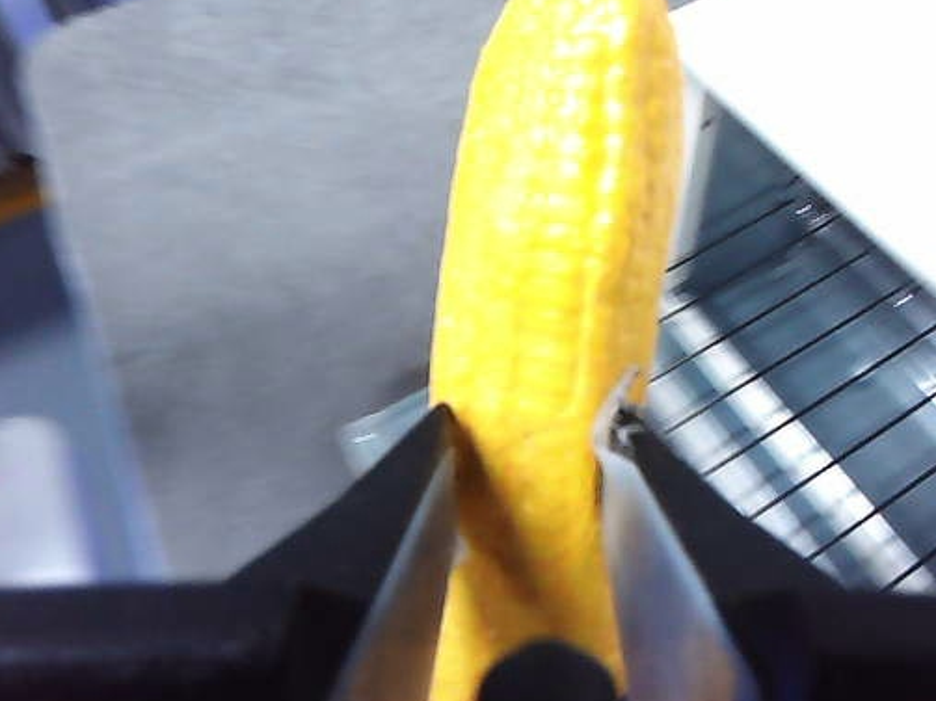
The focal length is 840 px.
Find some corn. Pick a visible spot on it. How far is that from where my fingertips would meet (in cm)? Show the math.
Where the fingertips would meet: pixel (533, 426), depth: about 13.4 cm
Corn: pixel (562, 201), depth: about 11.8 cm
Ahead = object depth - fingertip depth = 11.8 - 13.4 = -1.6 cm
Right of the fingertips: about 0.4 cm
Down from the fingertips: about -3.5 cm
Total distance = sqrt(ahead^2 + right^2 + down^2) = sqrt((-1.6)^2 + 0.4^2 + (-3.5)^2) = 3.9 cm
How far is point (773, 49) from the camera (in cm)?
30.9
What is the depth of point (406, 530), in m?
0.090
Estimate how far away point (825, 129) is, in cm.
28.4
